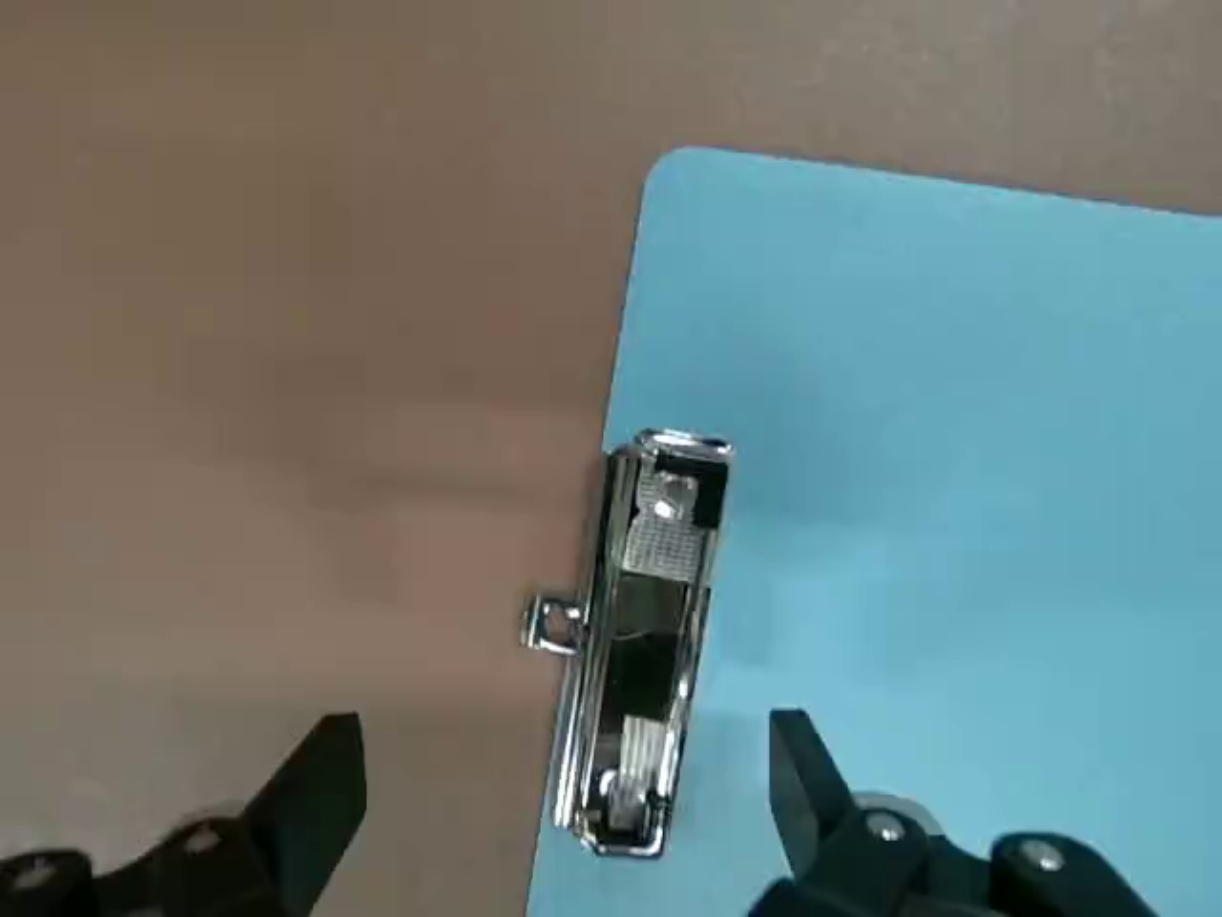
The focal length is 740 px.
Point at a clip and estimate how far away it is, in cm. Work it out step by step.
Location: (644, 640)
Edge pixels: (576, 839), (649, 431)
Apparent span = √((649 - 576)² + (839 - 431)²) = 414 px
Actual span ≈ 9.5 cm
Depth = focal length · actual span / apparent span = 740 · 9.5 / 414 = 17.0 cm
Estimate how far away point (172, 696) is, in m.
0.18
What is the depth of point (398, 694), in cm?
17.6
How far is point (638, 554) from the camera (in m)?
0.16
